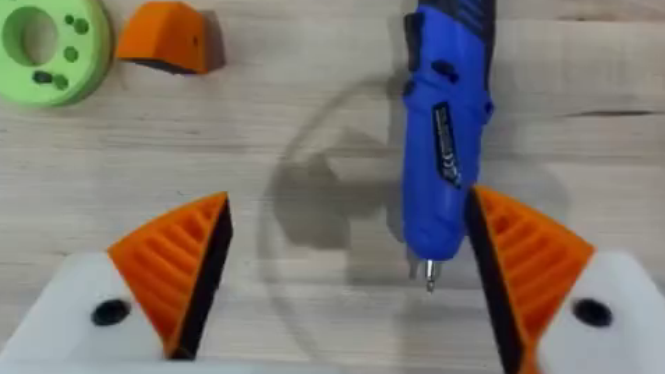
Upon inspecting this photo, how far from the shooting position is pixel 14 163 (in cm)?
36.3

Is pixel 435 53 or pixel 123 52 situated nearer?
pixel 123 52

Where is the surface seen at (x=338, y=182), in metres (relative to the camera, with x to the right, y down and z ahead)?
(0.004, -0.003, 0.350)

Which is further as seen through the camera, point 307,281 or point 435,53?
point 307,281

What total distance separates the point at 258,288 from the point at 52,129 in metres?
0.18

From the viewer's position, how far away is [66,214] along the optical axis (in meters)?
0.36

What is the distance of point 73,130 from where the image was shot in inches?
14.08

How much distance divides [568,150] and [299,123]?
0.18 metres

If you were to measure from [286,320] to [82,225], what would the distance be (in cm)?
16.0

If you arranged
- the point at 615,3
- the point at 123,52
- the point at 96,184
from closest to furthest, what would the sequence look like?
the point at 123,52 → the point at 615,3 → the point at 96,184

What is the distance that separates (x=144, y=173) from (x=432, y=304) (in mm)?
221

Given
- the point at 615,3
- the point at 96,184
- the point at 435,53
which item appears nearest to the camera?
the point at 435,53

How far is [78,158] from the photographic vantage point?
1.180 feet

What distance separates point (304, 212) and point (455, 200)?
0.347 feet

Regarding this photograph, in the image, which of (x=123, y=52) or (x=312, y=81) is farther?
(x=312, y=81)

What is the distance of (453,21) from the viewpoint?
29.6 centimetres

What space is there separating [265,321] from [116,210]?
13.2cm

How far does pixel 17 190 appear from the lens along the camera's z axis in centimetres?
36.6

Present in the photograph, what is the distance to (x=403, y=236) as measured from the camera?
35.1 centimetres

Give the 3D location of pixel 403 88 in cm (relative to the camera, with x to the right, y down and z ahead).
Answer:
(4.8, -6.6, 33.9)

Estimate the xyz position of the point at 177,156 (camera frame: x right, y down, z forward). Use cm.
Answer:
(-10.8, -2.1, 35.5)

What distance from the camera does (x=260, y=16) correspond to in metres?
0.34

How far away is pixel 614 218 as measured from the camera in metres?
0.34
